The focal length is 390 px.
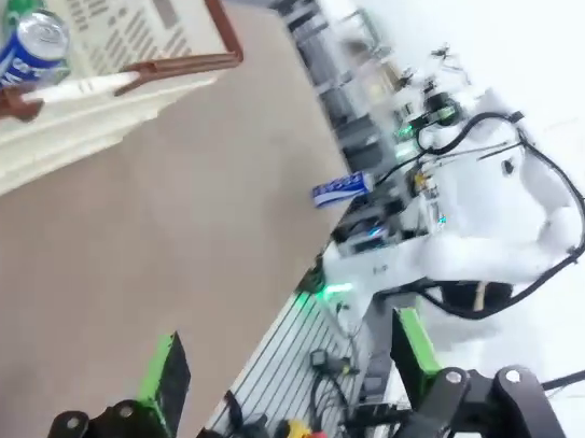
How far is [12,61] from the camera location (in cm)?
22.1

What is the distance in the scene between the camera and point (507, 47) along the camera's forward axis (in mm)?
2715

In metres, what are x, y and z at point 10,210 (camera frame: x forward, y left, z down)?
(0.318, 0.280, -0.008)

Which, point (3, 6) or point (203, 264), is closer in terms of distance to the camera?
point (3, 6)

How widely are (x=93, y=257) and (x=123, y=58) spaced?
0.228m

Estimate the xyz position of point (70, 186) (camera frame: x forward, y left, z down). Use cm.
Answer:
(39.9, 25.5, -3.7)

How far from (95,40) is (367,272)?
33.61 inches

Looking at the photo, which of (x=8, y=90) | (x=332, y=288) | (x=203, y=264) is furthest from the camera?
(x=332, y=288)

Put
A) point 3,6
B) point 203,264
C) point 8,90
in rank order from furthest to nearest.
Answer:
point 203,264 > point 3,6 > point 8,90

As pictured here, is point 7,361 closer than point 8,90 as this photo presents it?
No

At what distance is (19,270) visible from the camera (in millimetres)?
313

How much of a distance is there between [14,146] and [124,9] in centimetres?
23.7

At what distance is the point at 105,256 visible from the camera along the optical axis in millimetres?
421

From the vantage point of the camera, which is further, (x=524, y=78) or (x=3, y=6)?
(x=524, y=78)

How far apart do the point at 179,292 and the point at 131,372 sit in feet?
0.474

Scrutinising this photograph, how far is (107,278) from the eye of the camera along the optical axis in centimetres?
41.5

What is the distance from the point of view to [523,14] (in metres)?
2.513

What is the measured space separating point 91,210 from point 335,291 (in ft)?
2.441

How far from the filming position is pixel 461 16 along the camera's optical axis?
107.92 inches

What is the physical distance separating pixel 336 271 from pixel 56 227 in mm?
804

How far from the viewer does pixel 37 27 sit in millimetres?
220

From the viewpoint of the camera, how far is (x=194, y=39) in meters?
0.343

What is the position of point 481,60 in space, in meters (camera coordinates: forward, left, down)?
(2.868, -1.614, -1.329)
